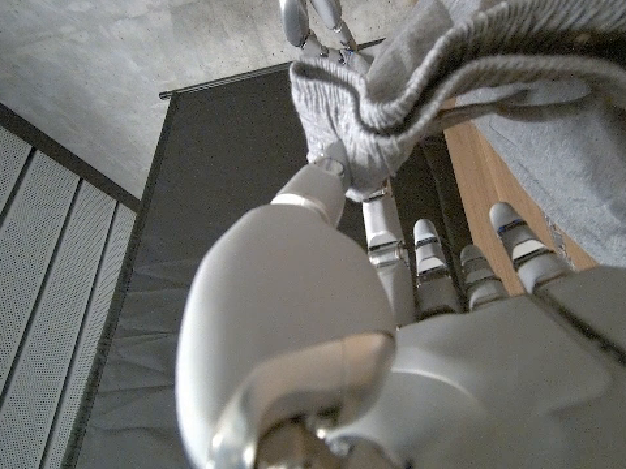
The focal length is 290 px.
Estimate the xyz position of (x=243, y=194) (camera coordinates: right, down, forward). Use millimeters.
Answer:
(-170, -90, 765)

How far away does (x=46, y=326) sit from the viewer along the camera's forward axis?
1.212 metres

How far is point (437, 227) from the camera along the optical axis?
22.98 inches

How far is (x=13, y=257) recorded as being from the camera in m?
1.197

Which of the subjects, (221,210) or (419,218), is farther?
(221,210)

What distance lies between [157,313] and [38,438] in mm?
898

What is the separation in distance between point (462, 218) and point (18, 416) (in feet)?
4.980

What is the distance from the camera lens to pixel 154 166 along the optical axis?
2.951 ft

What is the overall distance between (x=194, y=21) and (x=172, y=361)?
2.922ft

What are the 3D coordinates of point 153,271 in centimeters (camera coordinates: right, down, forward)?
(-36.6, 8.2, 73.0)

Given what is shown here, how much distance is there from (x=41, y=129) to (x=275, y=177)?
1.116m

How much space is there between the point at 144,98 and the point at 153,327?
0.853 m

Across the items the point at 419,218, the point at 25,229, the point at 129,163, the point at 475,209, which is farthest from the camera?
the point at 129,163

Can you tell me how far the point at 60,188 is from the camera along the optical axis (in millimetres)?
1361

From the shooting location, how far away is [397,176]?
668 millimetres

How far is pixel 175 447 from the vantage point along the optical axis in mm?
535

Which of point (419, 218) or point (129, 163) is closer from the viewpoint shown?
point (419, 218)

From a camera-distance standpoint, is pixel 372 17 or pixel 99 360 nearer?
pixel 99 360

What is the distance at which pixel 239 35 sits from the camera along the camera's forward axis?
0.974 meters

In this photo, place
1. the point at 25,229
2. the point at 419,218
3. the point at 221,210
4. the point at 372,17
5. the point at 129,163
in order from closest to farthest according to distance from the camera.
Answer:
the point at 419,218 → the point at 221,210 → the point at 372,17 → the point at 25,229 → the point at 129,163

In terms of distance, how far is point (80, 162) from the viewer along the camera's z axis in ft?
4.671

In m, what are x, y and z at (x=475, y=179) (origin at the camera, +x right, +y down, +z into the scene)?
(0.307, -0.096, 0.513)
